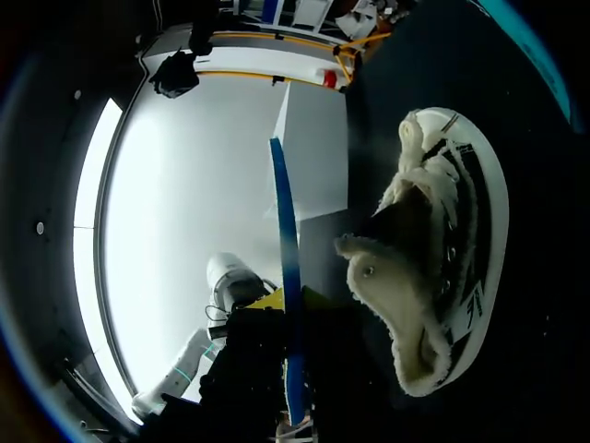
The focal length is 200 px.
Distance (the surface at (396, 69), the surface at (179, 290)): 70.5 in
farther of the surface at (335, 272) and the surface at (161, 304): the surface at (161, 304)
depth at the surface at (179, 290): 52.4 in
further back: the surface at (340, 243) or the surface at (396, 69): the surface at (396, 69)
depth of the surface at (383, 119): 10.3 in
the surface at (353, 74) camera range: 59.7 in
